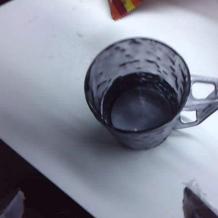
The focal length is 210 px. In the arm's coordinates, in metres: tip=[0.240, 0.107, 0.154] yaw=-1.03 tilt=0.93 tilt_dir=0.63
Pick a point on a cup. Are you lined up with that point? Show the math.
Cup: at (138, 93)
Where the gripper would land if lowered vertically: (130, 189)
Offset right in the image ≈ 0.010 m
Offset up in the image ≈ 0.102 m
Image right, in the arm's axes = (cos(yaw), sin(yaw)) = (cos(-1.03), sin(-1.03)) = (0.515, -0.857)
Image up, in the arm's axes = (-sin(yaw), cos(yaw)) = (0.857, 0.515)
Move = offset right × image right + offset up × image up = 0.010 × (0.515, -0.857) + 0.102 × (0.857, 0.515) = (0.093, 0.044) m
Goal = tip + move = (0.240, 0.107) + (0.093, 0.044) = (0.333, 0.151) m
Distance to move = √(0.093² + 0.044²) = 0.103 m
Lined up (within 0.02 m)? 0.103 ≥ 0.02, so no
